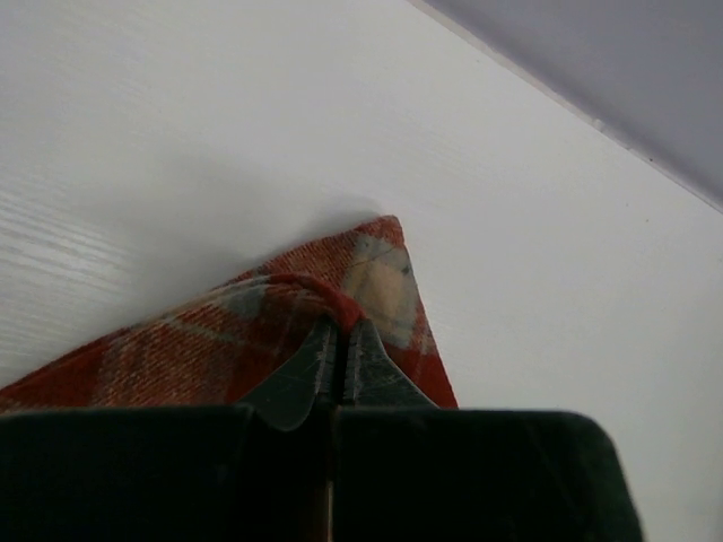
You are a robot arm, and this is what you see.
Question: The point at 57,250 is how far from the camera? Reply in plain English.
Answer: Seen from the camera, the point at 57,250 lies at a depth of 0.163 m.

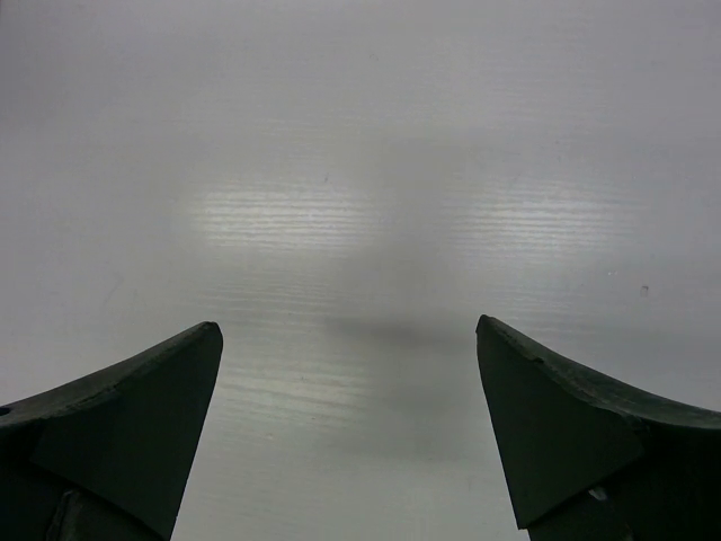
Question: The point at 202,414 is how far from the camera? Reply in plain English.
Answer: Seen from the camera, the point at 202,414 lies at a depth of 0.131 m.

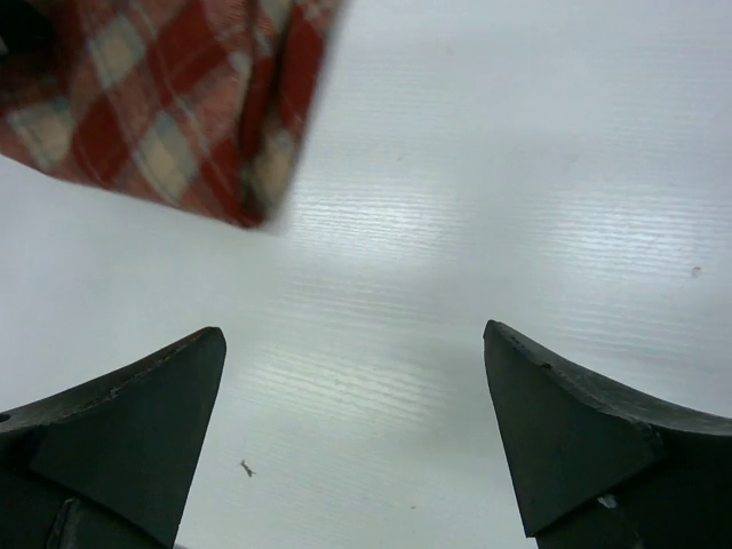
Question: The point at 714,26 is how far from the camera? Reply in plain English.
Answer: Seen from the camera, the point at 714,26 lies at a depth of 0.220 m.

